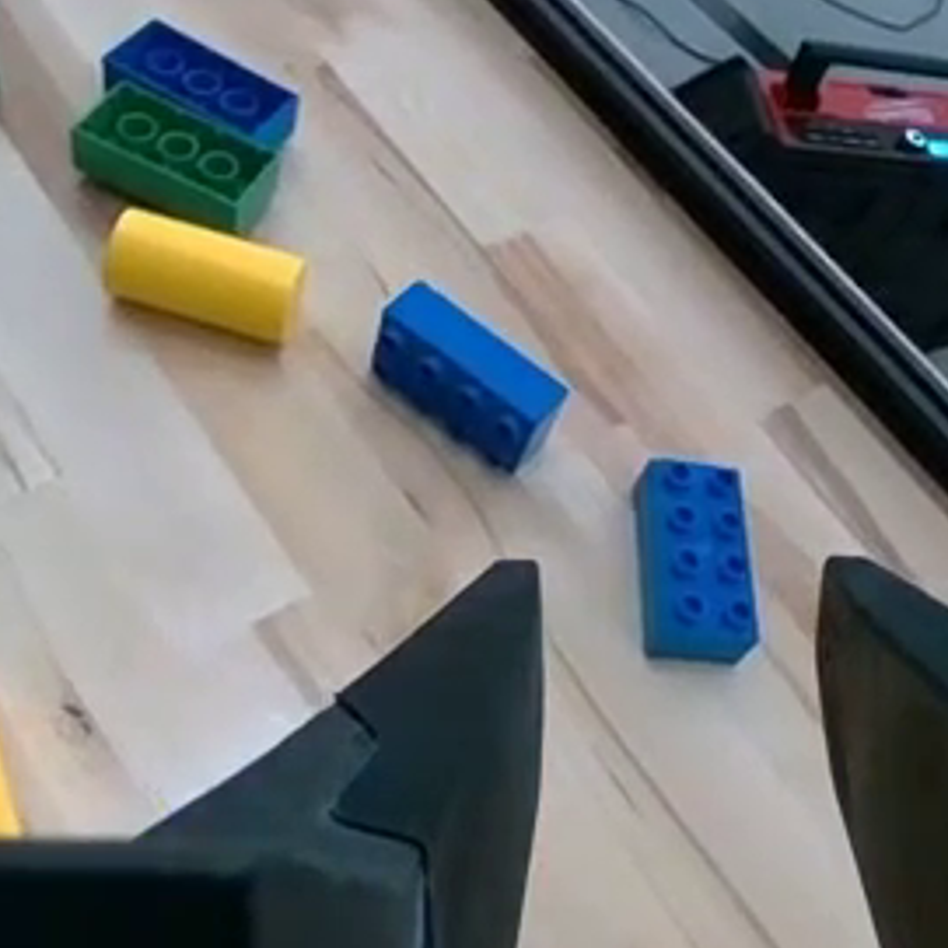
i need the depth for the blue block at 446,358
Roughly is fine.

I'd estimate 0.37 meters.

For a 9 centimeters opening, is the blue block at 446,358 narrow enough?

yes

